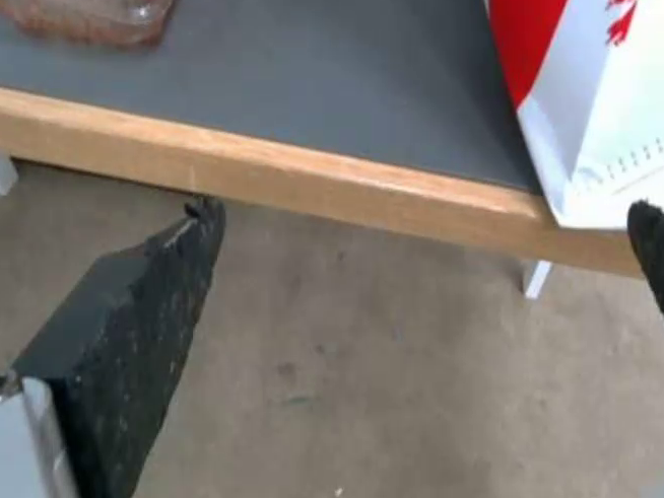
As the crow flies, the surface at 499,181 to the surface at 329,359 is 819 millimetres.
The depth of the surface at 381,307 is 1102 millimetres.
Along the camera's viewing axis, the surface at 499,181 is 234 millimetres out.
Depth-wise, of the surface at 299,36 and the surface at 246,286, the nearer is the surface at 299,36.
